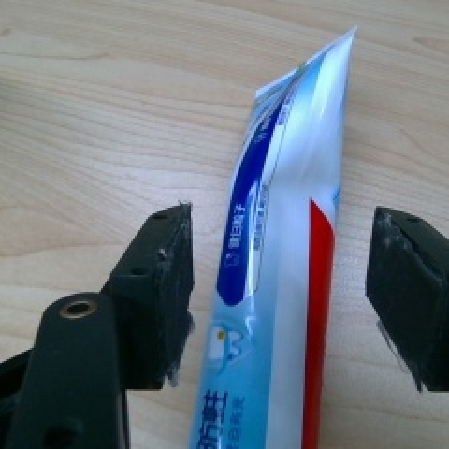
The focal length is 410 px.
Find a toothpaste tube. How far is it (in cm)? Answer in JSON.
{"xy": [259, 399], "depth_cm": 10.9}
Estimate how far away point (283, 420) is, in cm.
10.9
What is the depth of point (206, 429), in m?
0.109
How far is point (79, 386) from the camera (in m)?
0.053
